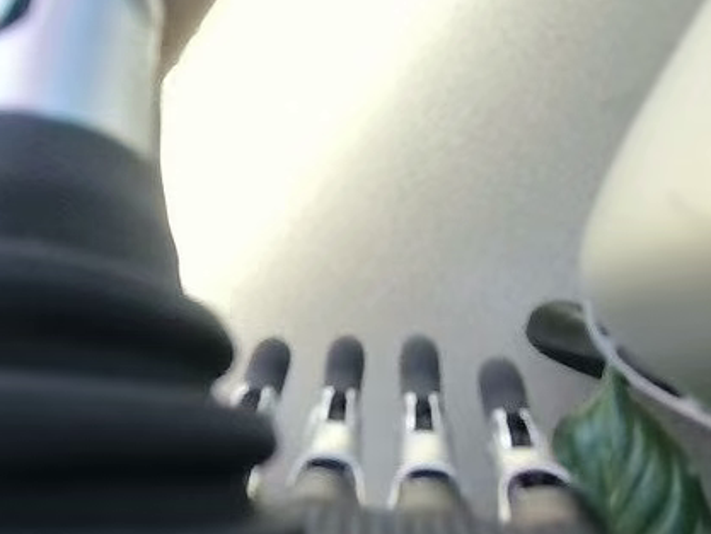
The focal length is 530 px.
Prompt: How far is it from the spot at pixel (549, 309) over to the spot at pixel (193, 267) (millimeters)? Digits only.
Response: 458

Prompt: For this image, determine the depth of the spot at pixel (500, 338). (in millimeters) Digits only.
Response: 614

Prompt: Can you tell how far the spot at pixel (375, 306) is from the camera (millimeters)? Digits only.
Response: 661

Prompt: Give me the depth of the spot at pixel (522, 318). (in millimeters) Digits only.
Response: 609

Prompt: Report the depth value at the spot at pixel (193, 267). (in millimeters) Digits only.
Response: 735

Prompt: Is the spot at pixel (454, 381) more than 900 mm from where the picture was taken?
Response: no

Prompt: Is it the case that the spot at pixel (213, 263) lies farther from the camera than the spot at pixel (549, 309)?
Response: yes

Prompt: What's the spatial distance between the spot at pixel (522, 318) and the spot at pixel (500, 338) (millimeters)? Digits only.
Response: 34

